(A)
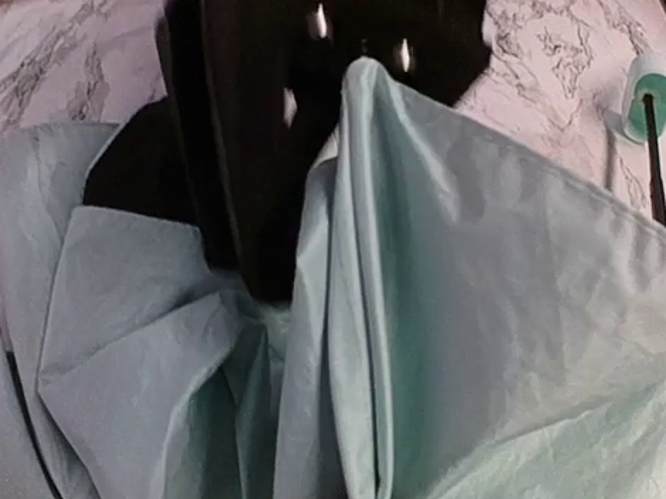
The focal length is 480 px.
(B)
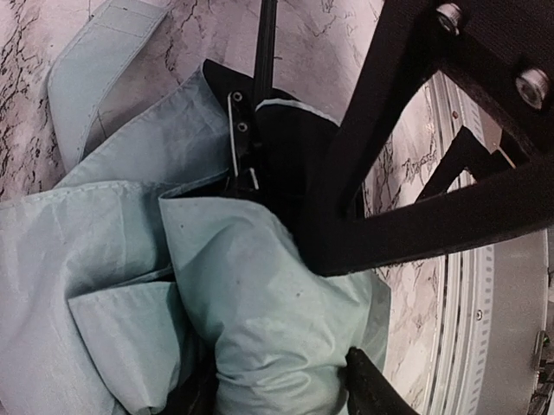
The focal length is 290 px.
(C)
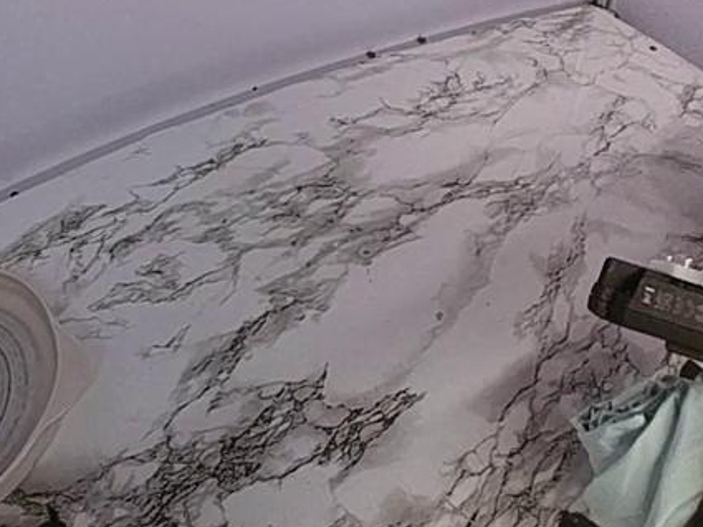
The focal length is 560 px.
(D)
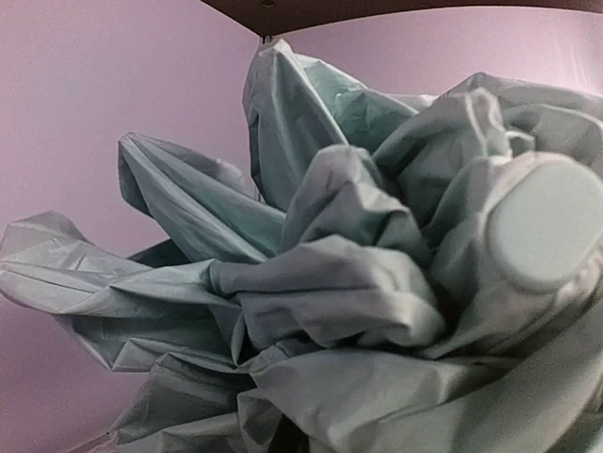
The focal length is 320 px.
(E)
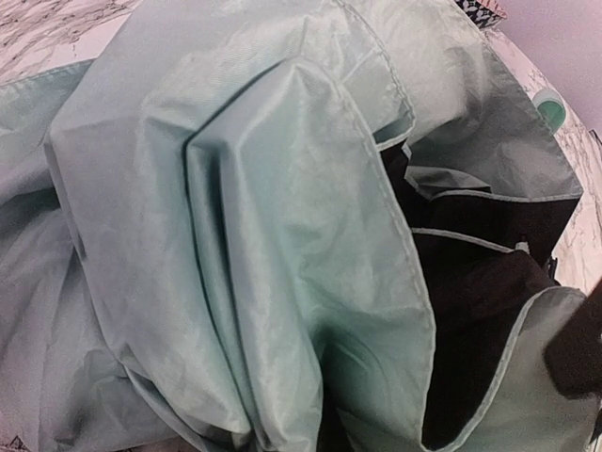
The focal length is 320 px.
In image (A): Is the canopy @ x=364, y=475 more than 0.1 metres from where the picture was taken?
no
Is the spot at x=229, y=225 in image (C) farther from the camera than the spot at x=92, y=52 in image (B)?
yes
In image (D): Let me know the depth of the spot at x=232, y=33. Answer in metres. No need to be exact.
0.73 metres
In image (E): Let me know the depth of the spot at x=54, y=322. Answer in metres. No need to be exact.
0.09 metres
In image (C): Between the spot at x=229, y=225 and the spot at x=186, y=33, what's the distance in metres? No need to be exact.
0.20 metres
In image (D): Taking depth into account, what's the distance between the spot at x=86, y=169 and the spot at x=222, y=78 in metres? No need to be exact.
0.43 metres
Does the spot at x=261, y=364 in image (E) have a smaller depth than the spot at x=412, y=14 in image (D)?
yes
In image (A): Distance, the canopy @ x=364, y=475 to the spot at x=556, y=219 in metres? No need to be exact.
0.06 metres
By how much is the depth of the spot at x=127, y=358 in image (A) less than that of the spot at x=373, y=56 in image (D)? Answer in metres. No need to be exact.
0.60 metres
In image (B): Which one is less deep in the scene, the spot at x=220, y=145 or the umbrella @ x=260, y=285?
the umbrella @ x=260, y=285
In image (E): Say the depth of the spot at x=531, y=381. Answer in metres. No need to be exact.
0.07 metres
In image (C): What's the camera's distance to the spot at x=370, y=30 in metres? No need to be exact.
0.57 metres
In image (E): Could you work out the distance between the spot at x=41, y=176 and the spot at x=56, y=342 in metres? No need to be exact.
0.07 metres
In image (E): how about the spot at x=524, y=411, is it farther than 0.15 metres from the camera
no
